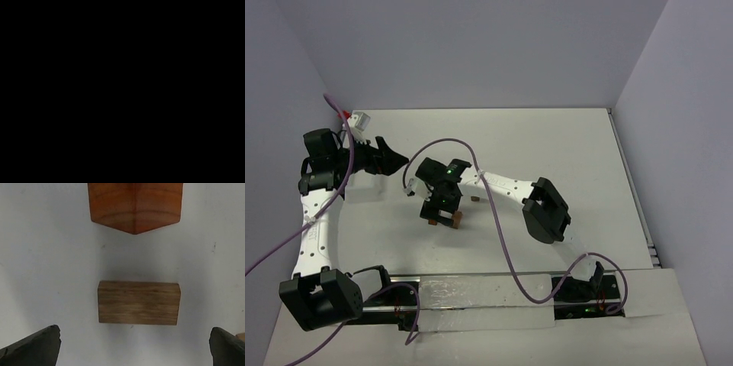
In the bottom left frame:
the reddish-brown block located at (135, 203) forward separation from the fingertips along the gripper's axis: 0.05m
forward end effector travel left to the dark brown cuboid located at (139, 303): 0.04m
